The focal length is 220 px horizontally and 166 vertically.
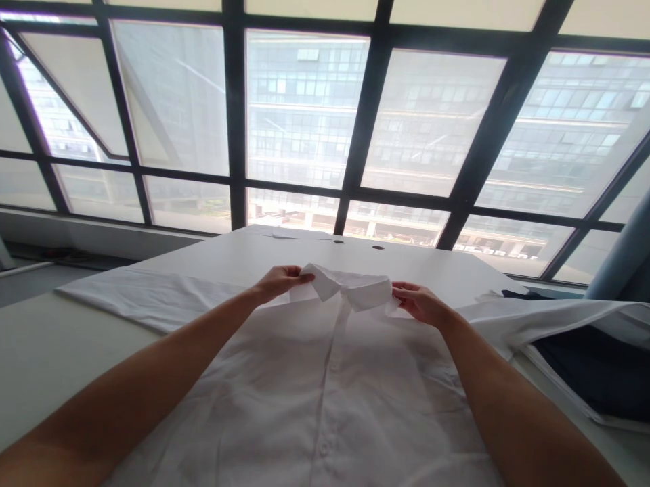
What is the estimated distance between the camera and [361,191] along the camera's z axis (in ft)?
4.992

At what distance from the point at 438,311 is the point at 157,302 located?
1.797ft

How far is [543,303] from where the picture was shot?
1.476 feet

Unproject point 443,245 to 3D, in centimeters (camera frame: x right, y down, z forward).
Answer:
(86.4, 1.9, 152.9)

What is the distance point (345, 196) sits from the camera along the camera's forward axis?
1.542 meters

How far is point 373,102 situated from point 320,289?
1574 mm

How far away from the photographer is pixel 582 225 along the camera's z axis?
1520 mm

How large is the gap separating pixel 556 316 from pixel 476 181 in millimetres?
1355

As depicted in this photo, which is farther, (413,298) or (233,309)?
(413,298)

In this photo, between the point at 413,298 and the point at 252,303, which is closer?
the point at 252,303

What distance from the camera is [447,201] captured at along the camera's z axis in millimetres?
1479

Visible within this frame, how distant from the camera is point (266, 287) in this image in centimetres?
37.1

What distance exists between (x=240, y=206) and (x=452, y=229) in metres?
1.627

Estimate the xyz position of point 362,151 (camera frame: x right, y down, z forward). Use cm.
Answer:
(24.2, -78.5, 138.5)

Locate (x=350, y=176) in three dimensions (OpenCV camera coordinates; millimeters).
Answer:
(178, -605, 1465)

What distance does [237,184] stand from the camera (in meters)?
1.686

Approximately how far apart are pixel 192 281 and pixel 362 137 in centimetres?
142.3

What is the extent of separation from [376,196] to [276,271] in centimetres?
131.1

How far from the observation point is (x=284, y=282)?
0.391 m

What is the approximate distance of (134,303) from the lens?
1.484 ft
